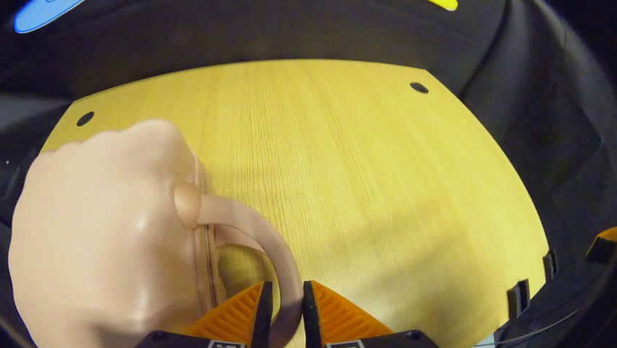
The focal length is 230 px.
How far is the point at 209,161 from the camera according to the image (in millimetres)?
264

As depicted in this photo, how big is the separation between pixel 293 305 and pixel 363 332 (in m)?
0.055

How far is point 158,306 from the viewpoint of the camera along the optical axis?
0.087 m

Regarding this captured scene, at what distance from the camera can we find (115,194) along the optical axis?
0.108 m

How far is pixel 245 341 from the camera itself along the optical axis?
0.062 metres

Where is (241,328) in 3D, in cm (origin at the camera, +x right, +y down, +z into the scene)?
(-2.6, 7.1, 7.0)

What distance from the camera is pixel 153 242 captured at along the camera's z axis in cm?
10.4

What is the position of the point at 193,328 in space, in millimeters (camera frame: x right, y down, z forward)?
(-45, 71, 64)

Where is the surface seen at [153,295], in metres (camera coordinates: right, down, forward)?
(-0.085, 0.077, 0.089)

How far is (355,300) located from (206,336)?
0.178 metres

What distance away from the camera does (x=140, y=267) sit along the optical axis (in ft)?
0.303

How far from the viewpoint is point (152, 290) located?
0.090 m

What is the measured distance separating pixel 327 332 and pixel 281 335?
0.160ft

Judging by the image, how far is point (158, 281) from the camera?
9.6 centimetres

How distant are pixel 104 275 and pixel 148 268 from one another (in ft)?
0.103

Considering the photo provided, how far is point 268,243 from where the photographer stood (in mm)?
130
